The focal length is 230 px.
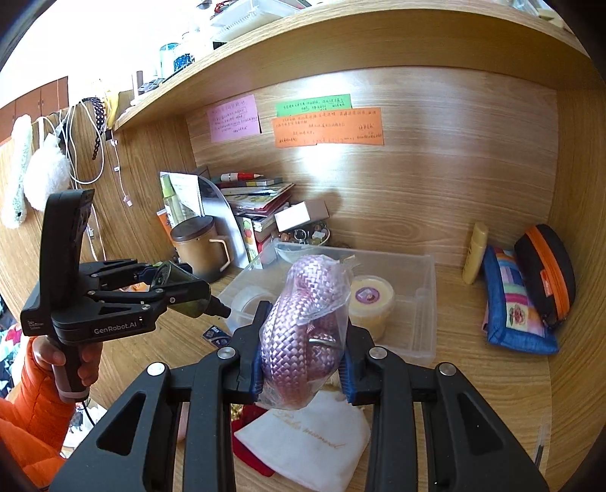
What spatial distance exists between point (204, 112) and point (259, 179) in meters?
0.237

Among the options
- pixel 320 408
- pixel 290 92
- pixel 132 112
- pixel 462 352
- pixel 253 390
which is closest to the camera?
pixel 253 390

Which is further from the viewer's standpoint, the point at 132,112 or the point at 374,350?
the point at 132,112

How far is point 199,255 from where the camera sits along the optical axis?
1.295ft

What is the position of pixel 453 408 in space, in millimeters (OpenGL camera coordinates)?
(45, -46, -46)

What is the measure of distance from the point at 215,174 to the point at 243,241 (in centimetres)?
23.3

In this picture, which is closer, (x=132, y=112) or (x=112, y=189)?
(x=132, y=112)

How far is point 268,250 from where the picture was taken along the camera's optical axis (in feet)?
1.237

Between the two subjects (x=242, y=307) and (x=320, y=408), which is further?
(x=242, y=307)

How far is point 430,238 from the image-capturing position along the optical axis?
367 mm

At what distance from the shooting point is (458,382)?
0.055m

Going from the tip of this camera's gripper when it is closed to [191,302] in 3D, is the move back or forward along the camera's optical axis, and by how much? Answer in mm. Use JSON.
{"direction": "forward", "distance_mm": 57}

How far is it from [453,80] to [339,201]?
0.301m

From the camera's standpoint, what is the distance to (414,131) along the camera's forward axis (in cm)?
29.3

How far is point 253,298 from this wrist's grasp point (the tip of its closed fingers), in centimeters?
16.7

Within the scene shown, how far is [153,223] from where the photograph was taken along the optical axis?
47.2cm

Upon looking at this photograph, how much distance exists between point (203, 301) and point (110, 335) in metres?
0.095

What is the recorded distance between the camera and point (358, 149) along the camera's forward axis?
1.166 feet

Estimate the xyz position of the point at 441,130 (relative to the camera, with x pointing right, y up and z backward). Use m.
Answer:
(0.213, 0.183, -0.270)

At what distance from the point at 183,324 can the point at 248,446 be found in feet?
0.820

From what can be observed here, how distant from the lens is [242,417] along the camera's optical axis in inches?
7.53

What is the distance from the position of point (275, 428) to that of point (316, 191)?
0.389m

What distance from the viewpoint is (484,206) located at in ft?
0.941

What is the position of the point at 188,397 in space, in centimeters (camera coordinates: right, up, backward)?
(-3.8, -5.0, -6.2)

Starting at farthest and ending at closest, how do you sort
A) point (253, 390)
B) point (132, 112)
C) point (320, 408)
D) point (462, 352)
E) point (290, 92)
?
1. point (290, 92)
2. point (132, 112)
3. point (462, 352)
4. point (320, 408)
5. point (253, 390)

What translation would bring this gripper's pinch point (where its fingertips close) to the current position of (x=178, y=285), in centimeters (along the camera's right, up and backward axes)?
(-10.1, 0.9, -4.4)

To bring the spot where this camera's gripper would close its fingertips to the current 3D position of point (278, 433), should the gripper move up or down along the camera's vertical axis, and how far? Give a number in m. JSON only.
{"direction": "down", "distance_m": 0.122}
